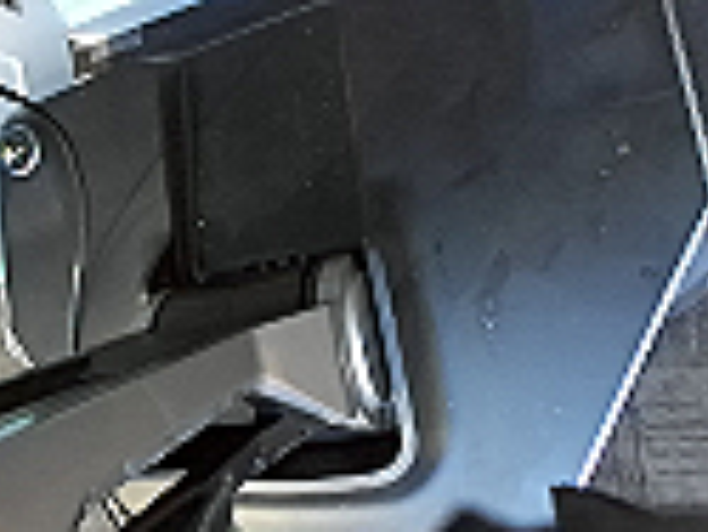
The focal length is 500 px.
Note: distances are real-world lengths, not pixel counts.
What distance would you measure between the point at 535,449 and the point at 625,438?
35.5 cm

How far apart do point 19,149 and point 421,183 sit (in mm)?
433

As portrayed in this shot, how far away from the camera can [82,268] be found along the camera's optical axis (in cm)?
49.4

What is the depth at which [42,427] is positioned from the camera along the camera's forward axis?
0.130 m

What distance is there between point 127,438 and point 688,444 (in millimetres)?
695

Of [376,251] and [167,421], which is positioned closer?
[167,421]

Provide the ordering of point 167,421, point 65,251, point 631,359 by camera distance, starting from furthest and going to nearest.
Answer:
1. point 65,251
2. point 631,359
3. point 167,421

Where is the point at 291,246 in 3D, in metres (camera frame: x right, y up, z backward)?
(-0.059, 0.018, -0.459)

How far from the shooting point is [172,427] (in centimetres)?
18.3

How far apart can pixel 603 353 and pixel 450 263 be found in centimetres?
12.4

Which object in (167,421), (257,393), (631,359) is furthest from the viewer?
(631,359)

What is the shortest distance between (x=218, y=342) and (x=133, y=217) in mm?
312

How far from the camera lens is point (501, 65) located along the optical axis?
0.395m

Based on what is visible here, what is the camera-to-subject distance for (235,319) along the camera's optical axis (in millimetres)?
345

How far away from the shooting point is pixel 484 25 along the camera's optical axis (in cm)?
39.9

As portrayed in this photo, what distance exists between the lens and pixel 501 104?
39.4 centimetres

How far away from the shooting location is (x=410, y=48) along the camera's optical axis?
0.415 meters

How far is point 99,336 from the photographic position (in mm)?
485

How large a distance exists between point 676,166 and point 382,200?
0.677 feet

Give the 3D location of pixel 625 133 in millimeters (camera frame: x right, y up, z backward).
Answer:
(192, 95, -370)

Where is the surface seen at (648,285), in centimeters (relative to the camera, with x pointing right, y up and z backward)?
(20.4, -1.4, -36.3)

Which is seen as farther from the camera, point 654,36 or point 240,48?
point 240,48
